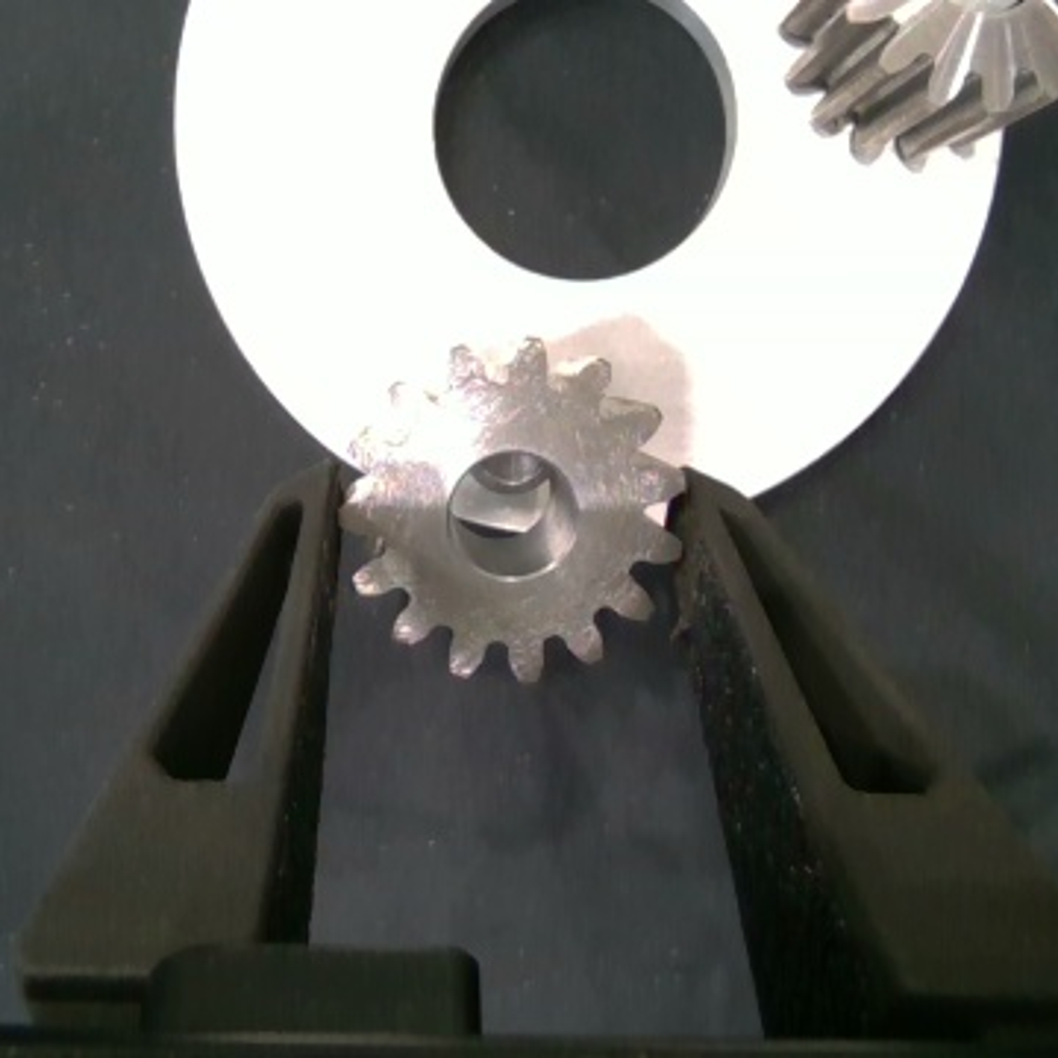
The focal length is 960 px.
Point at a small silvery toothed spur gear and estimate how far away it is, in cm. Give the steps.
Pixel: (530, 559)
Edge pixels: (349, 495), (654, 522)
Size in pixels = sqrt((654 - 349)^2 + (522 - 495)^2) = 306 px
True size ≈ 3.7 cm
Distance from the camera = focal length * true size / size in pixels = 960 * 3.7 / 306 = 11.6 cm
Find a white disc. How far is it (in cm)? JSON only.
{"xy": [765, 333], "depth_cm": 16.3}
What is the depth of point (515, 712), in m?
0.18
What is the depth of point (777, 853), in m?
0.08
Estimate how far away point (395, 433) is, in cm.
11.3
